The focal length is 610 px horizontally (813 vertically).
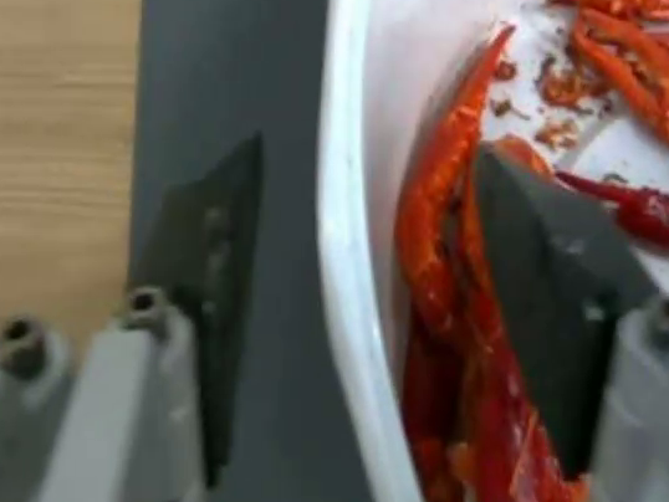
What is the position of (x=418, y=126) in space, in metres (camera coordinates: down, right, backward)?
(-0.029, 0.026, -0.183)

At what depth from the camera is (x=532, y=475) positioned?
0.453 feet

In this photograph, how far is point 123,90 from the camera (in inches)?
8.20

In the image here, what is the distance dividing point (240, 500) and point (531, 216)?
107mm

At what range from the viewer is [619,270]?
9.1cm

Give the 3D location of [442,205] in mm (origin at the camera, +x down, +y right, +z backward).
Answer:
(-10, 31, -173)

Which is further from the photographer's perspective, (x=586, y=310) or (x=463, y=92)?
(x=463, y=92)

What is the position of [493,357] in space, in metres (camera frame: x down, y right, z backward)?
(0.019, 0.039, -0.149)

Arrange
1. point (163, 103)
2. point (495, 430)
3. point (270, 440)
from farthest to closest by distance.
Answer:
point (163, 103)
point (270, 440)
point (495, 430)

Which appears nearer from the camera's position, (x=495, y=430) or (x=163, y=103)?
(x=495, y=430)

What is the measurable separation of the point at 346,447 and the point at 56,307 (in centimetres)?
9.5

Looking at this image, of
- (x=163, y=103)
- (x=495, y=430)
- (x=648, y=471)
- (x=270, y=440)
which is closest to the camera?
(x=648, y=471)

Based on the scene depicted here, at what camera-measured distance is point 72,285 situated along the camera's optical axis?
189 mm

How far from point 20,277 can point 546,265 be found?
6.36 inches

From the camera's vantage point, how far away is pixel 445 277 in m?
0.17

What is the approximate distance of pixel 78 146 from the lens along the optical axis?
202mm

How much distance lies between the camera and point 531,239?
104mm

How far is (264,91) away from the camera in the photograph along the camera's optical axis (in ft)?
0.68

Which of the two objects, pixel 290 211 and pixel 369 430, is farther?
pixel 290 211

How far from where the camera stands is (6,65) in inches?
8.28

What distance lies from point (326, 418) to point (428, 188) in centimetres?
5.8

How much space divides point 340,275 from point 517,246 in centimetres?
3.6
